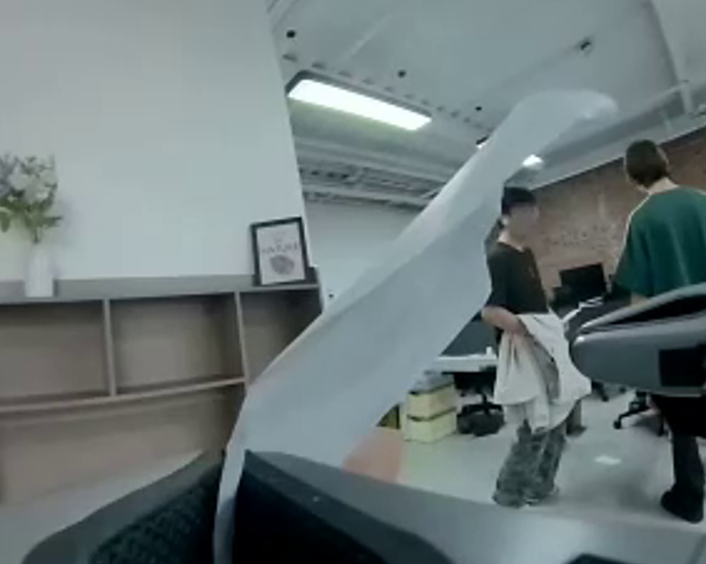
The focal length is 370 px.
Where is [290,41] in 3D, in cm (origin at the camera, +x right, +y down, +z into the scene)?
(-34.6, -170.3, 238.3)

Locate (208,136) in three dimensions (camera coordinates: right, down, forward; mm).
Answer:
(-426, -460, 1055)

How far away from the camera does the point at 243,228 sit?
3.560 feet

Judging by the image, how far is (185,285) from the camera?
0.926 meters

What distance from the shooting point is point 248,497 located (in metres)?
0.092

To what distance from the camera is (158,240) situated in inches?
35.22

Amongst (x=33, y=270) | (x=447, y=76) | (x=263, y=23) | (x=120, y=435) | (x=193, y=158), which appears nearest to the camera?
(x=33, y=270)

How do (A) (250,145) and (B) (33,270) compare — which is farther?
(A) (250,145)

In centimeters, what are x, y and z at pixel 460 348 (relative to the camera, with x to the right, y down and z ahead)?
(88.3, 53.2, 319.0)

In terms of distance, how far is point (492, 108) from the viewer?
410.1 centimetres

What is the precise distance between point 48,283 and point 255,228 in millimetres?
614

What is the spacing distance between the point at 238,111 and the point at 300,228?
470 millimetres

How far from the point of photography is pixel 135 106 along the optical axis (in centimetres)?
90.2

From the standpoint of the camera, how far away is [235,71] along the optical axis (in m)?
1.182

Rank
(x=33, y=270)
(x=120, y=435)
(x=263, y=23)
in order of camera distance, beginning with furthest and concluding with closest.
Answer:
(x=263, y=23), (x=120, y=435), (x=33, y=270)

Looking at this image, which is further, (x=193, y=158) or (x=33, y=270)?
(x=193, y=158)

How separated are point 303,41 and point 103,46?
1892 mm

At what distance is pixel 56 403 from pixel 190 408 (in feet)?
1.193

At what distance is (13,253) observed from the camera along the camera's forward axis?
2.073 ft

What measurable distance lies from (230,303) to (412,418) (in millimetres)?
3123

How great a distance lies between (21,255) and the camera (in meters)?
0.644

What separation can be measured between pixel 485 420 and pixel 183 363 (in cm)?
336.0
